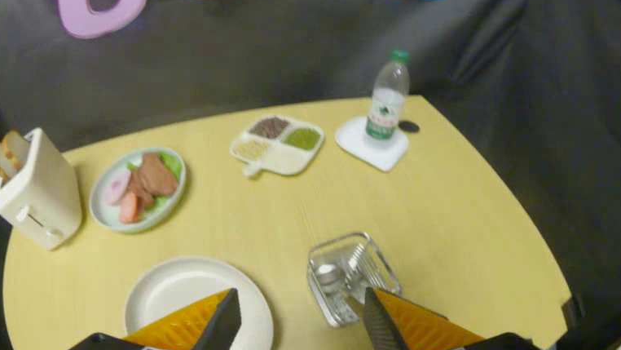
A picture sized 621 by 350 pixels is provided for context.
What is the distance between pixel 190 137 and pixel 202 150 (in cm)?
7.5

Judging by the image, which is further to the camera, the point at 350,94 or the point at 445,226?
the point at 350,94

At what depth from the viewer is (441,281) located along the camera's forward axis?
1.060ft

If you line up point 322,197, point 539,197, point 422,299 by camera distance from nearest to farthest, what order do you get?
point 422,299 → point 322,197 → point 539,197

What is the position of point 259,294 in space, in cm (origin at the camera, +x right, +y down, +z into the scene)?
(-6.3, 16.7, 29.3)

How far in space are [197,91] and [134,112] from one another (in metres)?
0.20

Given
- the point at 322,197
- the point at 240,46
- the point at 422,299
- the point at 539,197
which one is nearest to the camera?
the point at 422,299

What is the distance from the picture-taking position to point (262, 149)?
520 millimetres

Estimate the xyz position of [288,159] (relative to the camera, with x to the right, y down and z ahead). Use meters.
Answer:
(-0.041, -0.034, 0.500)

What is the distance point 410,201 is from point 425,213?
0.118 feet

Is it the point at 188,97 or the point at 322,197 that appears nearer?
the point at 322,197

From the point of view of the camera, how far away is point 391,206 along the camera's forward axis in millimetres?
431

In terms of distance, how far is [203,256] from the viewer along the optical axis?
0.36 metres

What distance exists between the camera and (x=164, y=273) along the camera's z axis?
0.31 metres

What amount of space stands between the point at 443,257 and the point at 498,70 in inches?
31.54

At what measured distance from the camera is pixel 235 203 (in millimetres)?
433

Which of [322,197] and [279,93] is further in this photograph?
[279,93]

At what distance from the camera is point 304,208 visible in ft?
1.40

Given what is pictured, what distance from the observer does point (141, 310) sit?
10.51 inches

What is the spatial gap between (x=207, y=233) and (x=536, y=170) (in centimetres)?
102.2

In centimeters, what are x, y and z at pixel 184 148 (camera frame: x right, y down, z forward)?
(-27.6, -6.9, 54.1)

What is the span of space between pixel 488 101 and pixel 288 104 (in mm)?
717

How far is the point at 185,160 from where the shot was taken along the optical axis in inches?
20.16
